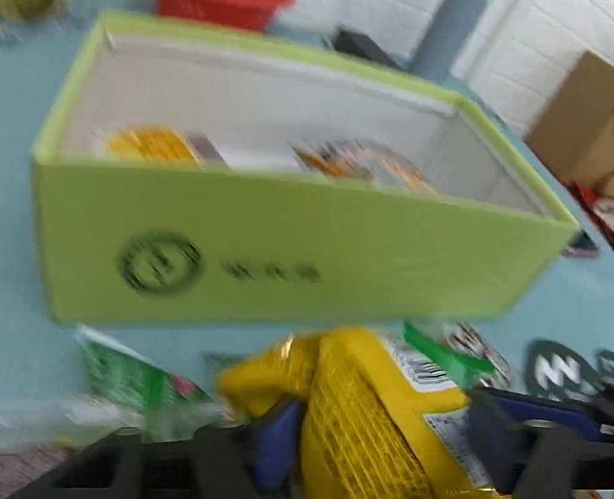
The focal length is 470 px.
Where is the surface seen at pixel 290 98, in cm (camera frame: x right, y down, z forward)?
(-1.4, -10.6, 31.9)

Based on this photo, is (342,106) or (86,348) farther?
(342,106)

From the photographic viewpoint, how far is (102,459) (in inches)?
3.24

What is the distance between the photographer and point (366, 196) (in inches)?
7.44

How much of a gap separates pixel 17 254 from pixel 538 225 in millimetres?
279

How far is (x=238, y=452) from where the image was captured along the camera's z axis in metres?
0.088

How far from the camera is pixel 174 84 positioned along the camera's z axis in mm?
287

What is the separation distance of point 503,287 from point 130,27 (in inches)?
11.17

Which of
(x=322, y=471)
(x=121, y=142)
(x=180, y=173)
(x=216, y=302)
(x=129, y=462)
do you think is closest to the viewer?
(x=129, y=462)

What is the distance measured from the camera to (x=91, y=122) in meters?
0.283

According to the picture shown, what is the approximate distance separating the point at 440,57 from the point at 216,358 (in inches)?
20.83

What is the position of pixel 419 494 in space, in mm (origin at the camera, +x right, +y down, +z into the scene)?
(27, 62, 105)

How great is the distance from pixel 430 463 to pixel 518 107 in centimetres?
89.4

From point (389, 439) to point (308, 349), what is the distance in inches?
1.72

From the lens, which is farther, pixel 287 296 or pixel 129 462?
pixel 287 296

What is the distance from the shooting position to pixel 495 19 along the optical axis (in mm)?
691

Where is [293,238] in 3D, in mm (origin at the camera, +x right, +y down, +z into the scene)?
(-6, -5, 197)

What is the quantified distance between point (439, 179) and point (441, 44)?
12.00 inches

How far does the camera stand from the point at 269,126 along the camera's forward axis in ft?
1.084

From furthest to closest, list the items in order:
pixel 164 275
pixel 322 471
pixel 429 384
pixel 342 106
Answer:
pixel 342 106
pixel 164 275
pixel 429 384
pixel 322 471

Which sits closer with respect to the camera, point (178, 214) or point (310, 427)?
point (310, 427)

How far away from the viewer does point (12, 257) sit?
0.693 ft

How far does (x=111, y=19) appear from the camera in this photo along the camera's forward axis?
0.798 feet
